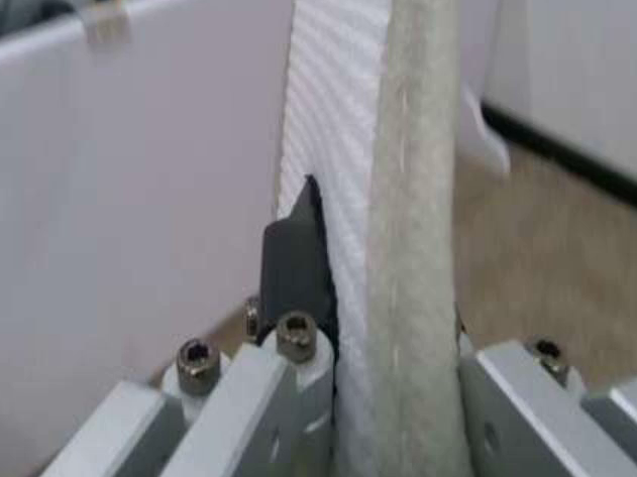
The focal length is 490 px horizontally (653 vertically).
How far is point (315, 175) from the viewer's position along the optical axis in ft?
0.425

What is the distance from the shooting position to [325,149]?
12.5cm

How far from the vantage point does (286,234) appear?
0.391 ft

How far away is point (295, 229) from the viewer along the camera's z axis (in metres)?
0.120
